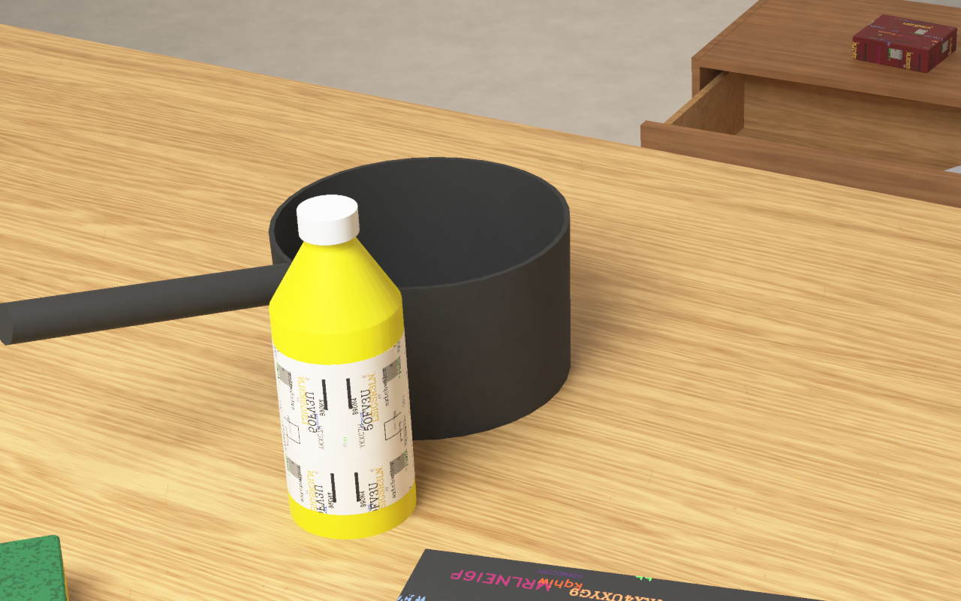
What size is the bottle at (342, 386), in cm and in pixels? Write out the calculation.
Real span ≈ 18.0 cm
Edges: (324, 195), (358, 538)
Span in pixels = √((358 - 324)² + (538 - 195)²) = 345 px
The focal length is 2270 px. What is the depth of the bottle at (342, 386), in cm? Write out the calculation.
Distance = focal length × real span / span in pixels = 2270 × 18.0 / 345 = 118.4 cm
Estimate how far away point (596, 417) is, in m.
1.26
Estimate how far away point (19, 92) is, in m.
1.72
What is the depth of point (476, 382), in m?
1.24
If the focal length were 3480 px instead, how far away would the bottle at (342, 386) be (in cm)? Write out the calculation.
Distance = focal length × real span / span in pixels = 3480 × 18.0 / 345 = 181.6 cm
